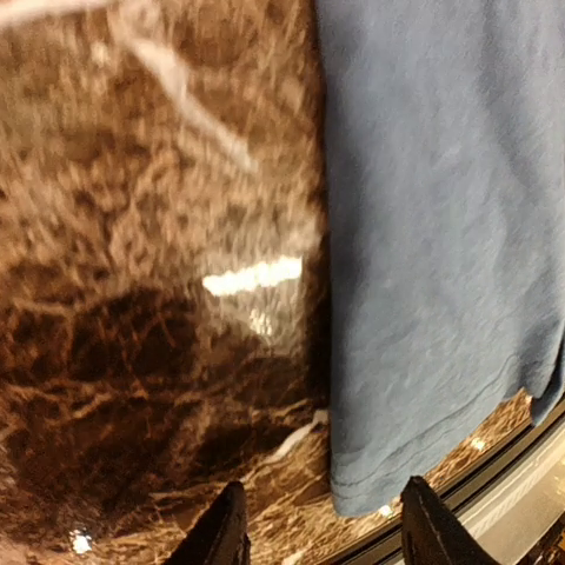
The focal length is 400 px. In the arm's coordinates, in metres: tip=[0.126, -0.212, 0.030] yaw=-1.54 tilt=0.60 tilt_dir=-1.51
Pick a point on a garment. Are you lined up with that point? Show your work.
Garment: pixel (485, 170)
Where the gripper would land if lowered vertically: (286, 453)
Gap right in the image ≈ 0.063 m
Gap up in the image ≈ 0.073 m
Image right, in the arm's axes = (cos(yaw), sin(yaw)) = (cos(-1.54), sin(-1.54)) = (0.031, -1.000)
Image up, in the arm's axes = (-sin(yaw), cos(yaw)) = (1.000, 0.031)
Move = gap right · image right + gap up · image up = 0.063 · (0.031, -1.000) + 0.073 · (1.000, 0.031) = (0.075, -0.061) m
Goal = tip + move = (0.126, -0.212) + (0.075, -0.061) = (0.201, -0.273) m
Length of the move = √(0.075² + (-0.061)²) = 0.097 m
Lined up (within 0.02 m)? 0.097 ≥ 0.02, so no
